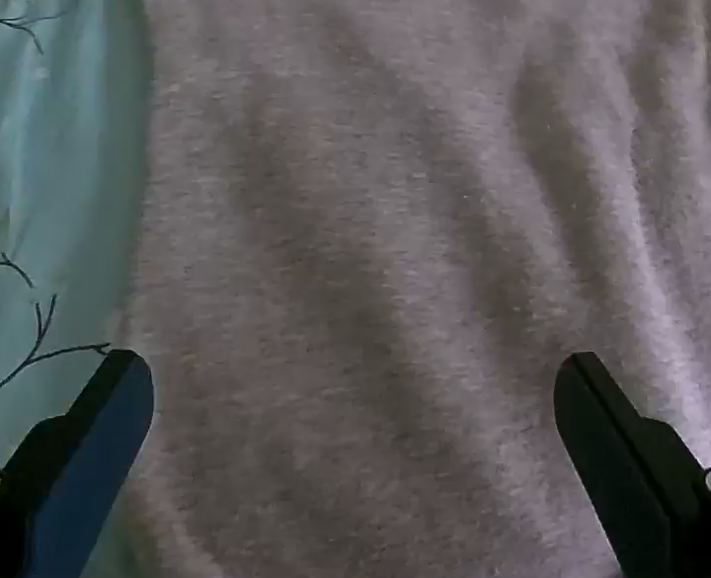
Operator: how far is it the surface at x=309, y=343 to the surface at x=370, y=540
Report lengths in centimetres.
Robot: About 7.2 cm.
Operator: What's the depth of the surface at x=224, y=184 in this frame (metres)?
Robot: About 0.243 m.
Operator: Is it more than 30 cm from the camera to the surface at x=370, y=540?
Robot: Nope
